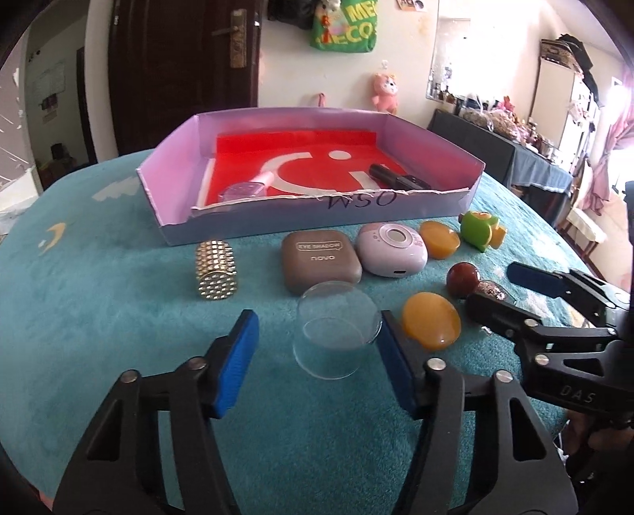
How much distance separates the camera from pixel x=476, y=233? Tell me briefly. 19 centimeters from the camera.
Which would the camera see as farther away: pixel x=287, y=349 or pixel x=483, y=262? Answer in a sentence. It would be pixel x=483, y=262.
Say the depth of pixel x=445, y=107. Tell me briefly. About 121 centimeters from the camera.
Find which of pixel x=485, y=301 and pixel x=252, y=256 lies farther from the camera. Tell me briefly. Pixel x=252, y=256, by depth.
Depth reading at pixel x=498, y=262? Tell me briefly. About 19 centimeters from the camera.
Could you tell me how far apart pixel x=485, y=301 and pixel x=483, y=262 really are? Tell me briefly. Roughly 9 centimeters in a straight line.
